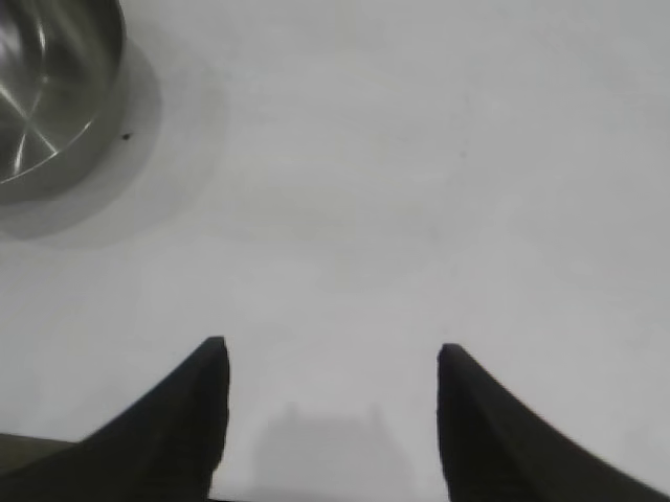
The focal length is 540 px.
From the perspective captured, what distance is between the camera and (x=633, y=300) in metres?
0.39

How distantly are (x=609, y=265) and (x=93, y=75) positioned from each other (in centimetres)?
42.3

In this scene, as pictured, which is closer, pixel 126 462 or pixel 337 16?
pixel 126 462

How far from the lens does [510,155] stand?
433mm

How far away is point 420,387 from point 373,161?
177mm

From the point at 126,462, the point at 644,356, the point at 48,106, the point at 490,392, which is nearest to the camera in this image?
the point at 126,462

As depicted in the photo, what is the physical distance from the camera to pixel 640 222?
41.3 centimetres

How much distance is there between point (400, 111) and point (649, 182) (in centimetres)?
20.4

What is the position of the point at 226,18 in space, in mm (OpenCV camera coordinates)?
(-99, -197, 480)

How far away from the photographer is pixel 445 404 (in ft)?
0.37

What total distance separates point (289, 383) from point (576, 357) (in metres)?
0.20

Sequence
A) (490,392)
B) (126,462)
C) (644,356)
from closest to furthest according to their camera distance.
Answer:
(126,462)
(490,392)
(644,356)

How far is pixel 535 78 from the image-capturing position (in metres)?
0.46

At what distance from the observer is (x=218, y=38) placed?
47.1 cm

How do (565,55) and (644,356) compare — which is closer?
(644,356)

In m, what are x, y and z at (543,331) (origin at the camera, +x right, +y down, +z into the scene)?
(0.144, 0.064, 0.378)

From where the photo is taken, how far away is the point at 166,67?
45.8 centimetres

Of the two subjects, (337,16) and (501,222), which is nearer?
(501,222)

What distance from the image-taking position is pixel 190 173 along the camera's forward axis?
42.0cm

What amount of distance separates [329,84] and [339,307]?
196 millimetres

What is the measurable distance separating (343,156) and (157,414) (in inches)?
14.08

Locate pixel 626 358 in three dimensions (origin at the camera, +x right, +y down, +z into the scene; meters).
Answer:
(0.198, 0.082, 0.373)

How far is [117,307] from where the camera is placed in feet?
1.24
